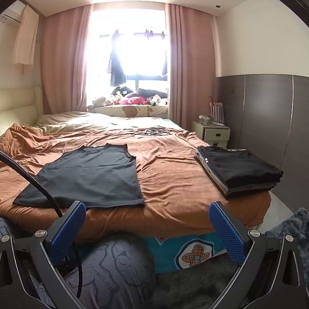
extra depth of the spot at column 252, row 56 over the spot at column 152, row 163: 49.2cm
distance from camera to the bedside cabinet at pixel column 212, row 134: 174.1cm
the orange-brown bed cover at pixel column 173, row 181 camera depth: 53.7cm
